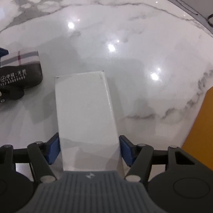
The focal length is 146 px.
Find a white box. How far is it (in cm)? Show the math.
Location: (85, 115)
Endpoints: (58, 129), (115, 122)
Size in pixels = sqrt((115 - 58)^2 + (129 - 122)^2) = 57 px
Physical size: about 5.1 cm
Depth = focal length * physical size / size in pixels = 146 * 5.1 / 57 = 13.1 cm
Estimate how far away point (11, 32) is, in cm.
21.4
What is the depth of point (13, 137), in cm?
16.4
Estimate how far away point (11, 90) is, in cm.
15.1
